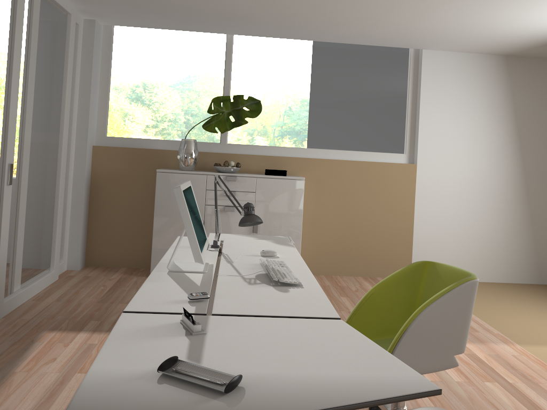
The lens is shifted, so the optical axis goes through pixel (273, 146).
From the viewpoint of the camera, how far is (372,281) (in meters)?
5.11

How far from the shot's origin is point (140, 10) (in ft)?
14.9

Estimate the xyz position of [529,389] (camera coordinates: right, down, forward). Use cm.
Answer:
(151, 143, 277)

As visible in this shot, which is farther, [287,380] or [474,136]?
[474,136]

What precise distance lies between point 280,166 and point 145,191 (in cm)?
150

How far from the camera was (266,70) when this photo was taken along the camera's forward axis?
5370mm

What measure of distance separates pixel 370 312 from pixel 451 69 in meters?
3.95

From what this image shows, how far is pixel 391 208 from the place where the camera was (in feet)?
17.5

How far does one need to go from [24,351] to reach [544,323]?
4.03 metres

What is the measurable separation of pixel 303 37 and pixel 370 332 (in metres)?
3.62

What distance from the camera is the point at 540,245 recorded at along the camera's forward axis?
5467mm

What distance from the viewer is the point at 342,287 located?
189 inches

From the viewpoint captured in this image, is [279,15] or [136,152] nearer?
[279,15]

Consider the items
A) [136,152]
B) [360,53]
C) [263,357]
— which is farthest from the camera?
[360,53]

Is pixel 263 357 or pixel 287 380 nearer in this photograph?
pixel 287 380

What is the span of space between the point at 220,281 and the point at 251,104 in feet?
9.97

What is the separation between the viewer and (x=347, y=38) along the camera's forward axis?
5.12 metres

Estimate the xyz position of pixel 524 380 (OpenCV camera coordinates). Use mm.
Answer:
(1540, 1438, 2887)

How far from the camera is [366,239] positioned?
5.31m

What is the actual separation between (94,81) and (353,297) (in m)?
3.47

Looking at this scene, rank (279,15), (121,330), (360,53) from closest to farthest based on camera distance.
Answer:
1. (121,330)
2. (279,15)
3. (360,53)

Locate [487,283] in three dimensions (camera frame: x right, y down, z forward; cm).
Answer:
(245, 156, 536)

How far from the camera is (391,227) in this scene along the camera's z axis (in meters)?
5.34
